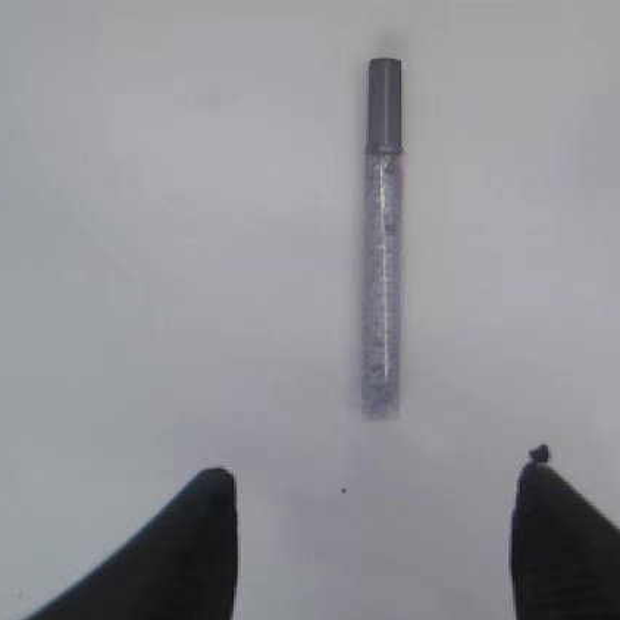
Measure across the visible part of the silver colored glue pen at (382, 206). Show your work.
True span ≈ 12.8 cm
Endpoints: (381, 419), (384, 59)
Span in pixels = √((384 − 381)² + (419 − 59)²) = 360 px
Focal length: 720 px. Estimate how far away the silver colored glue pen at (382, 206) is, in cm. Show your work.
Distance = focal length × true span / span in pixels = 720 × 12.8 / 360 = 25.6 cm
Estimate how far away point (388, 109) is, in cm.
25.3
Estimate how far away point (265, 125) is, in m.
0.260
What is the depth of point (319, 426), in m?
0.274
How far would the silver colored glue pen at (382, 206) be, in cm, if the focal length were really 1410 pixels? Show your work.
Distance = focal length × true span / span in pixels = 1410 × 12.8 / 360 = 50.1 cm
